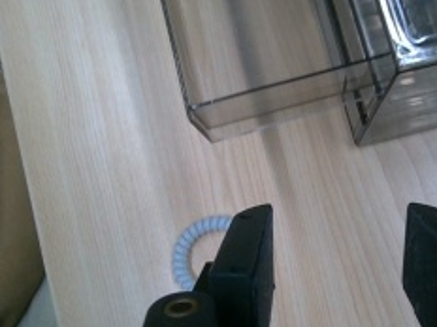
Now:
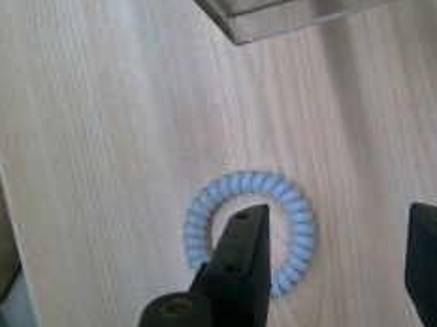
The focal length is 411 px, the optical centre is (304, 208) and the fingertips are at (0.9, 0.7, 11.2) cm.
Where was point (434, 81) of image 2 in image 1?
[331, 156]
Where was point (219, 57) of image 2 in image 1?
[194, 144]
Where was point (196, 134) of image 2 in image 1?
[180, 194]
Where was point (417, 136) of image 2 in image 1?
[323, 189]
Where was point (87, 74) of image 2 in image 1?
[104, 157]
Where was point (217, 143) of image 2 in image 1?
[194, 199]
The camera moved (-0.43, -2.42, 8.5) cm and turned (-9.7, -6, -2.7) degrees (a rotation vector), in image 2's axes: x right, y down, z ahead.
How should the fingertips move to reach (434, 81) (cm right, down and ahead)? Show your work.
Same point in image 1: (331, 156)
Lens distortion: small
Corrected for the turn = (331, 156) rotated by (9.7, 6, 2.7) degrees = (381, 84)
Parallax in x = 381 - 434 = -53 px
Pixels from centre = 381 - 304 = 77 px
Depth = (focal length · move right - pixels from centre · move ahead) / parallax = (411 · (-0.43) - 77 · 8.5) / (-53) = (-176.73 - 654.5) / (-53) = -831.23 / (-53) = 15.7 cm
Right of the camera = (x - centre x) · depth / focal length = (434 - 304) · 15.7 / 411 = 5.0 cm
Down from the camera = (y - centre y) · depth / focal length = (81 - 208) · 15.7 / 411 = -4.9 cm
Offset = (right, down, depth) - fingertips = (5.0, -4.9, 15.7) - (0.9, 0.7, 11.2) = (4.1, -5.6, 4.5) cm
Between the fingers? no
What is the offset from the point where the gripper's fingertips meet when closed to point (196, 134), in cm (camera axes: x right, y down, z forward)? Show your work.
Same point in image 1: (180, 194)
Lens distortion: small
Corrected for the turn = (180, 194) rotated by (9.7, 6, 2.7) degrees = (226, 120)
Parallax in x = 226 - 196 = 30 px
Pixels from centre = 226 - 304 = -78 px
Depth = (focal length · move right - pixels from centre · move ahead) / parallax = (411 · (-0.43) - (-78) · 8.5) / 30 = (-176.73 - (-663)) / 30 = 486.27 / 30 = 16.2 cm
Right of the camera = (x - centre x) · depth / focal length = (196 - 304) · 16.2 / 411 = -4.3 cm
Down from the camera = (y - centre y) · depth / focal length = (134 - 208) · 16.2 / 411 = -2.9 cm
Offset = (right, down, depth) - fingertips = (-4.3, -2.9, 16.2) - (0.9, 0.7, 11.2) = (-5.2, -3.6, 5.0) cm
Between the fingers? no
